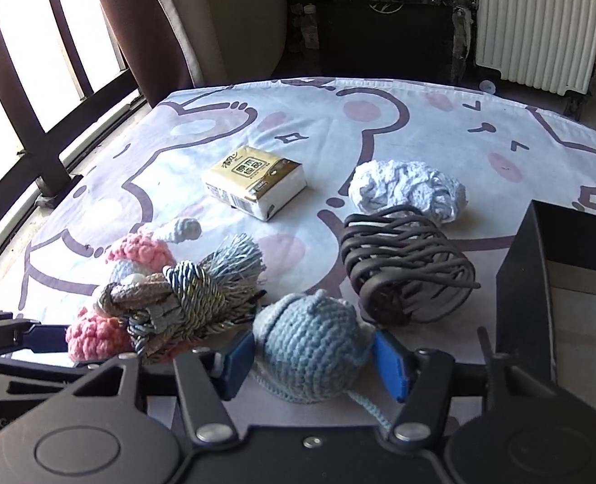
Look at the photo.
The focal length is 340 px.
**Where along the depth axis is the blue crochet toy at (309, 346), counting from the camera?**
Its depth is about 14.0 cm.

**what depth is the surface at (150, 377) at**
About 8.4 cm.

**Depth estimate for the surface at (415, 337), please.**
18.1 cm or so.

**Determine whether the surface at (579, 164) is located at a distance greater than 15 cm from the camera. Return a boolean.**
True

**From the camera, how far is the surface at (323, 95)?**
Somewhere near 40.0 cm.

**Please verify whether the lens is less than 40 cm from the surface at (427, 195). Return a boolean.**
True

